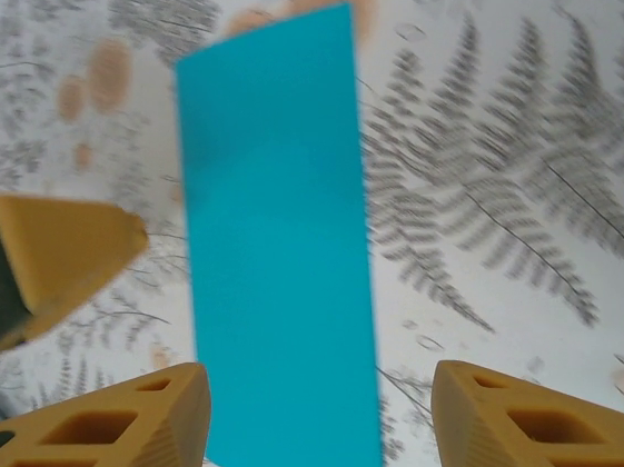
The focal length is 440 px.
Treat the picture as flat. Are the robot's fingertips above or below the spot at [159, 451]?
In the picture, the robot's fingertips are above the spot at [159, 451].

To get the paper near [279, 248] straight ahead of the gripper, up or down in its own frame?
The gripper should go down.

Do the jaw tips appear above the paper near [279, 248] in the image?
No.

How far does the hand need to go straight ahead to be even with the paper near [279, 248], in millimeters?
Around 96 mm forward.

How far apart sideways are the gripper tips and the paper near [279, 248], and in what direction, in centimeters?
I'd say 1.8 cm left.

